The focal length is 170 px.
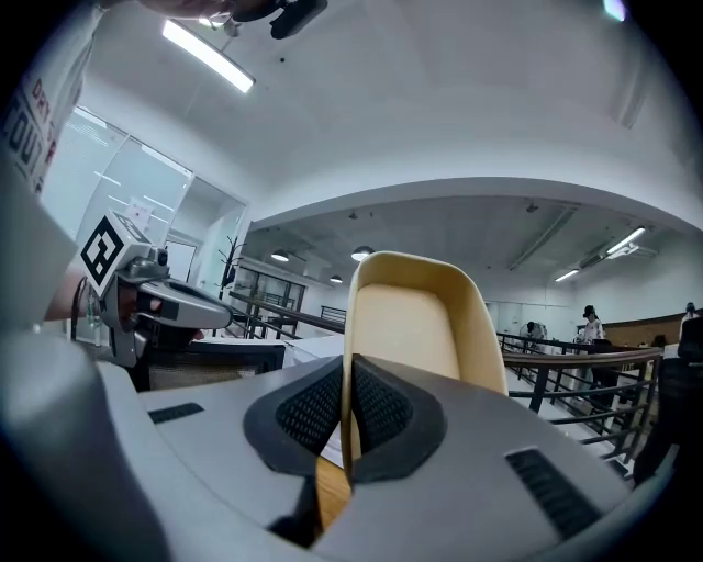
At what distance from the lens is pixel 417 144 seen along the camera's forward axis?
1193mm

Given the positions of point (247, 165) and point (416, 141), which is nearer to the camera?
point (416, 141)

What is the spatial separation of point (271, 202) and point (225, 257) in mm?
1026

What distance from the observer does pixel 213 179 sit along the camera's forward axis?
1.649 metres

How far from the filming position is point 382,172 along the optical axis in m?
1.280

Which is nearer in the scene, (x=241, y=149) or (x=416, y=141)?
(x=416, y=141)

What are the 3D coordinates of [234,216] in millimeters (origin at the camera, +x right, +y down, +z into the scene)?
(-1887, -972, 2224)

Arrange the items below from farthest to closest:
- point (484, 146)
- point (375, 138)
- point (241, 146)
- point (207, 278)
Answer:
point (207, 278) > point (241, 146) > point (375, 138) > point (484, 146)

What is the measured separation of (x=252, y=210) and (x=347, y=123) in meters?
1.815

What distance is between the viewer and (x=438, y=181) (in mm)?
1020

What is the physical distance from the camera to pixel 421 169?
109.7cm

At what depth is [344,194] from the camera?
1413 millimetres

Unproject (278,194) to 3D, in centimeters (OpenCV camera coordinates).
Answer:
(-108.6, -120.7, 214.5)

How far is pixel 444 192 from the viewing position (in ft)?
3.615

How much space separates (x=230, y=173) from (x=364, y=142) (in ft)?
6.275

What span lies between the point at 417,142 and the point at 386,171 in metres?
0.448

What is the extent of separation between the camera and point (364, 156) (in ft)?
4.853
